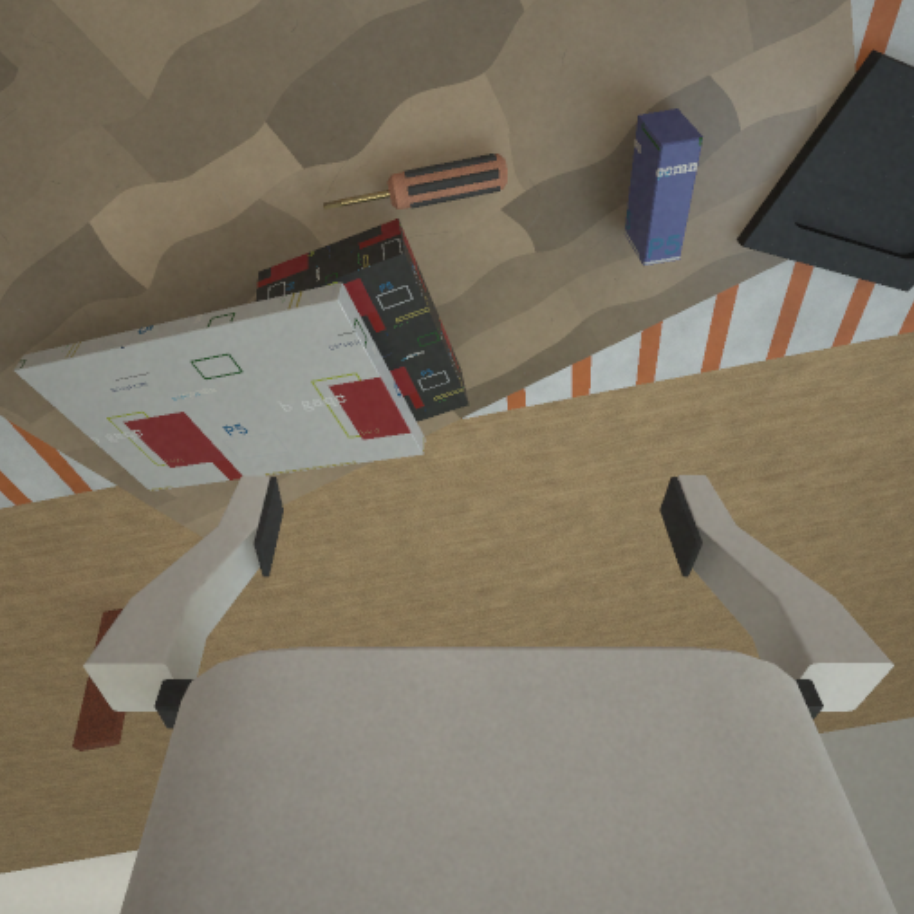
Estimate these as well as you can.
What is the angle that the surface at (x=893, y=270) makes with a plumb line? About 90°
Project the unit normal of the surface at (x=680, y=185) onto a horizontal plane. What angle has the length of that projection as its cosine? About 90°
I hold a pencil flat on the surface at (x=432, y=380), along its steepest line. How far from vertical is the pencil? About 90°
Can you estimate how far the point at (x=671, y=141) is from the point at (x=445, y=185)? About 11.7cm
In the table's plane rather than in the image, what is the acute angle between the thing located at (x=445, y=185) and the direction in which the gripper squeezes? About 8°
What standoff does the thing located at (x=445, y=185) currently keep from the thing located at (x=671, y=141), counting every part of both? About 7.5cm
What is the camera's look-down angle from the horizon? About 40°
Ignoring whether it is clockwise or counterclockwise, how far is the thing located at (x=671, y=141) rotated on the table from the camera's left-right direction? About 85°
